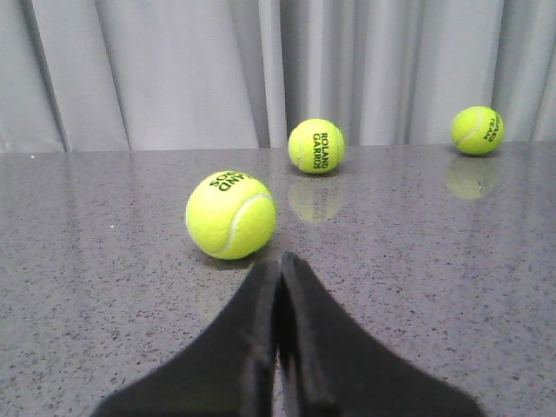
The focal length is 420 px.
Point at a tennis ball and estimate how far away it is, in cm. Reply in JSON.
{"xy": [230, 210], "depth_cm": 30.1}
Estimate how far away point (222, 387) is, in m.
0.061
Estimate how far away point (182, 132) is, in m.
0.655
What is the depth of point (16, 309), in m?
0.284
